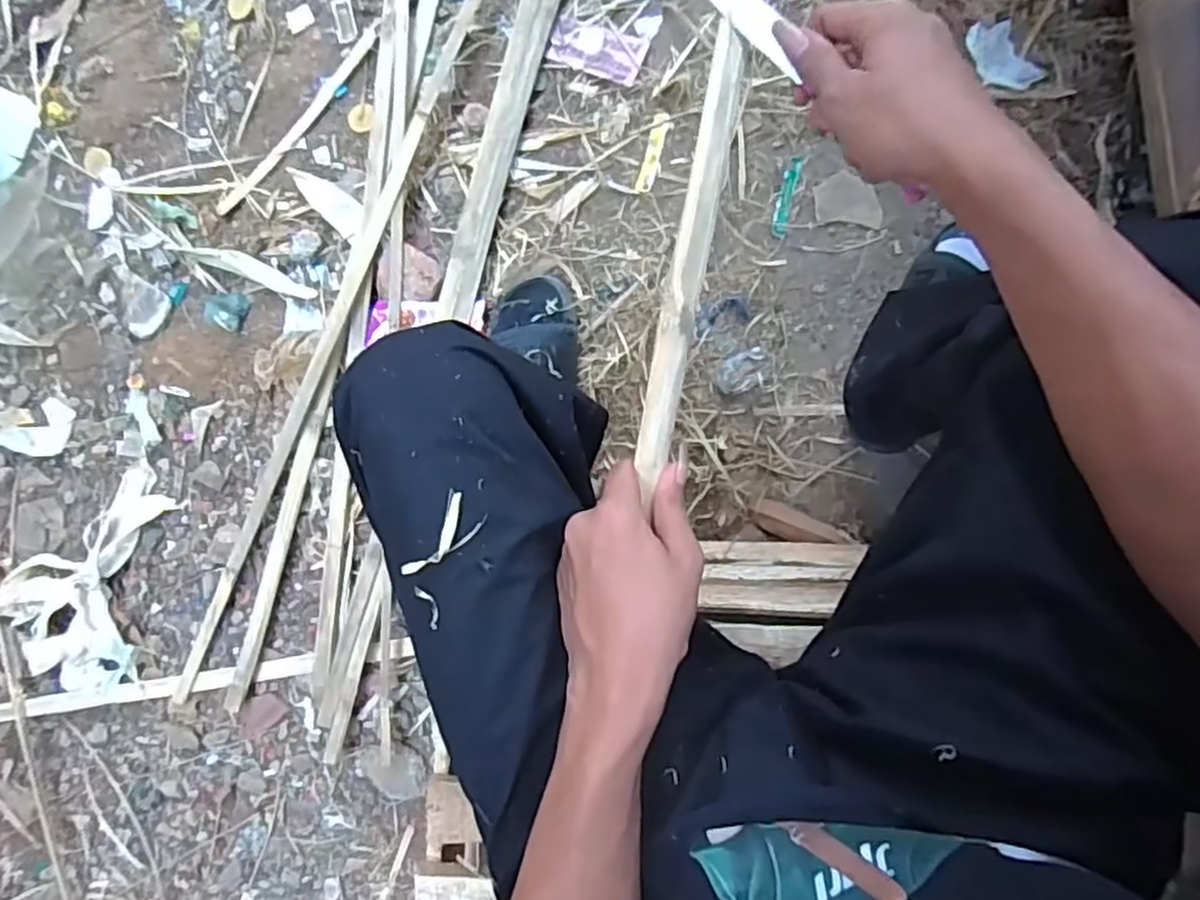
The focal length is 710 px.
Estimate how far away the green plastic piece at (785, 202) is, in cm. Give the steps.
Edges: (798, 156), (775, 237)
Actual size ≈ 9.9 cm
Size in pixels = √((798 − 775)² + (237 − 156)²) = 84 px
Distance = focal length × actual size ÷ size in pixels = 710 × 9.9 ÷ 84 = 83.7 cm
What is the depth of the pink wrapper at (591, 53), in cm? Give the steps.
Edges: (551, 35), (641, 65)
Actual size ≈ 11.5 cm
Size in pixels = √((641 − 551)² + (65 − 35)²) = 95 px
Distance = focal length × actual size ÷ size in pixels = 710 × 11.5 ÷ 95 = 85.9 cm
